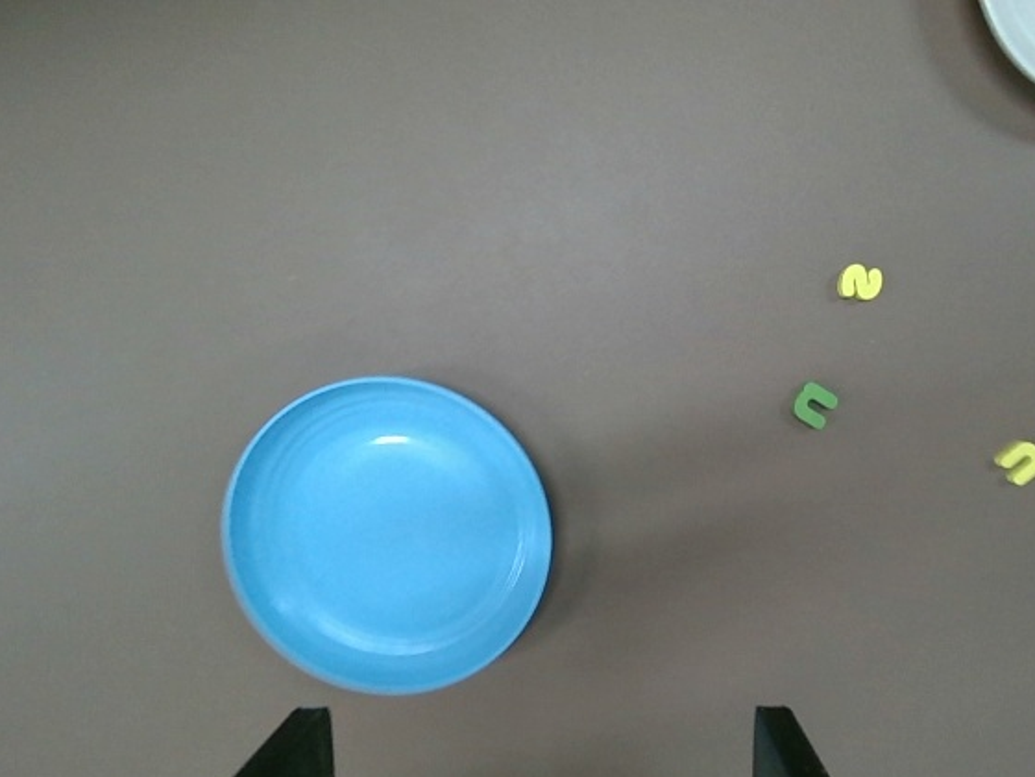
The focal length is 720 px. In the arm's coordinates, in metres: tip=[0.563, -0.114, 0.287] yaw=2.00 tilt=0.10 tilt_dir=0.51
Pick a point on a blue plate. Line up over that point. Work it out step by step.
Blue plate: pixel (389, 518)
Where the gripper would land: (569, 466)
Error right in the image ~ -0.114 m
Error up in the image ~ -0.029 m
Image right, in the arm's axes = (cos(yaw), sin(yaw)) = (cos(2.00), sin(2.00)) = (-0.416, 0.909)
Image up, in the arm's axes = (-sin(yaw), cos(yaw)) = (-0.909, -0.416)
Move = error right * image right + error up * image up = -0.114 * (-0.416, 0.909) + (-0.029) * (-0.909, -0.416) = (0.074, -0.092) m
New position = tip + move = (0.563, -0.114) + (0.074, -0.092) = (0.637, -0.206) m
Length of the move = sqrt(0.074**2 + (-0.092)**2) = 0.118 m
Lined up already (within 0.02 m)? 0.118 >= 0.02, so no
